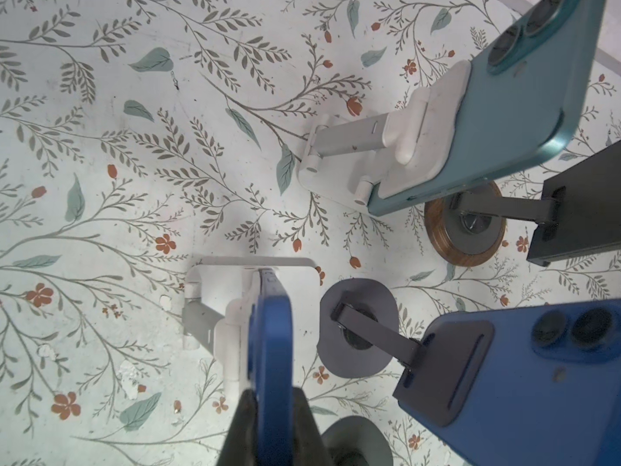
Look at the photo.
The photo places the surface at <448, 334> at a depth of 19.5 cm.
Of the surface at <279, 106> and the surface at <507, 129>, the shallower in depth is the surface at <507, 129>.
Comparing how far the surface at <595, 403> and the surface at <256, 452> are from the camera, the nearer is the surface at <256, 452>.
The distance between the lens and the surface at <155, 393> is 20.7 cm.
